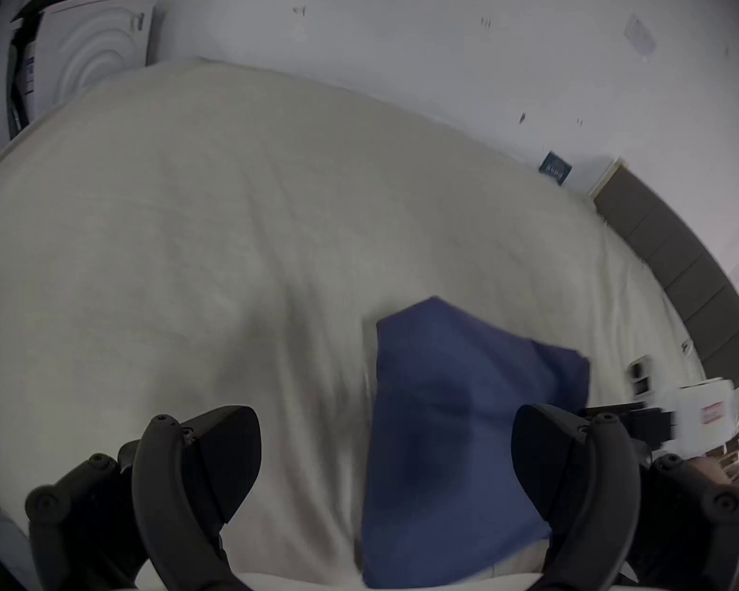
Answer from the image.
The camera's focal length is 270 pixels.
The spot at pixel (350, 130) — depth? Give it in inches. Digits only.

16.4

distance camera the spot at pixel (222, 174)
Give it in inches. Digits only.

9.3

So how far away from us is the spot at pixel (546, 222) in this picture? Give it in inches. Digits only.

18.9

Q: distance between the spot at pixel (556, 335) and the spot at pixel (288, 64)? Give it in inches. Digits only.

45.8

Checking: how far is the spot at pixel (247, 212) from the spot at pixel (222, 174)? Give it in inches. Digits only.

2.8

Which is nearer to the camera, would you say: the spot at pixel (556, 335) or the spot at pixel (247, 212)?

spot at pixel (247, 212)

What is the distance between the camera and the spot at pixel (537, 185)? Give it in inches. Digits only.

27.4

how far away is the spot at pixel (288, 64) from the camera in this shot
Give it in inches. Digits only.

28.8

